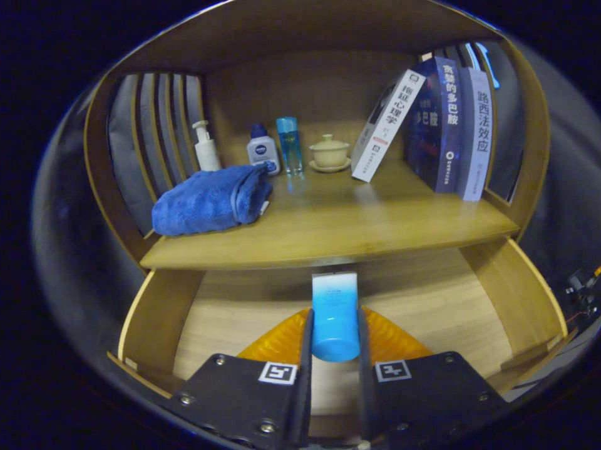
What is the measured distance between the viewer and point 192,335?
24.7cm

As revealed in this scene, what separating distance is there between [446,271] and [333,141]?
350 millimetres

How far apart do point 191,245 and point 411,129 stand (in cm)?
45.4

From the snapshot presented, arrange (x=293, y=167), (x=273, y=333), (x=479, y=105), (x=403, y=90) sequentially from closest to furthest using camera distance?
(x=273, y=333)
(x=479, y=105)
(x=403, y=90)
(x=293, y=167)

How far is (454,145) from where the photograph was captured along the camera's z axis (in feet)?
0.695

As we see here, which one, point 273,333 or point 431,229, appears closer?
point 273,333

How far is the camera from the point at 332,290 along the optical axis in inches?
5.95

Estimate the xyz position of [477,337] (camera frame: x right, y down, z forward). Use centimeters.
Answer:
(21.7, 16.7, 14.5)

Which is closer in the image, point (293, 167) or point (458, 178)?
point (458, 178)

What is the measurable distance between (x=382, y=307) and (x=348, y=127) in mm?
438

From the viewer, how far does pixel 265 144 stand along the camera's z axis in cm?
40.4

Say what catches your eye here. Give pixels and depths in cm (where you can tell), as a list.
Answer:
- white pump bottle [205, 147]: 37.9 cm
- blue squeeze tube [335, 315]: 12.4 cm
- lidded tea cup [329, 152]: 37.2 cm
- countertop [332, 231]: 22.6 cm
- clear blue bottle [289, 145]
- open drawer [159, 319]

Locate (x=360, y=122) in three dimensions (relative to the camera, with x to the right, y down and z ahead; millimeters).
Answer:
(130, -281, 414)

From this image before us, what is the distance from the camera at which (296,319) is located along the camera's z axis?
12.4cm

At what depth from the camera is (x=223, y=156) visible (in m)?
0.488

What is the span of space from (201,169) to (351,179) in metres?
0.323

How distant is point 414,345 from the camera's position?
0.233 feet

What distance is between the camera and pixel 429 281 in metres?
0.252
